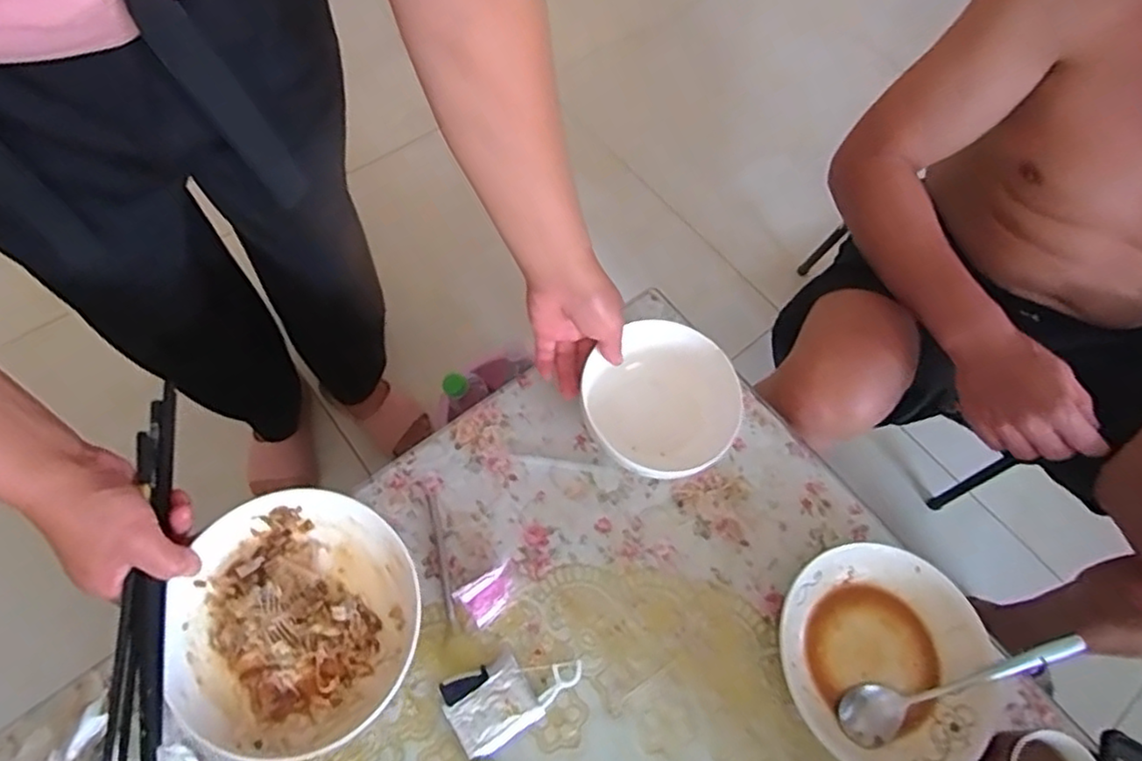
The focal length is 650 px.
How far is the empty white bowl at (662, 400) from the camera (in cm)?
59.8
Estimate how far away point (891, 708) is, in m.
0.498
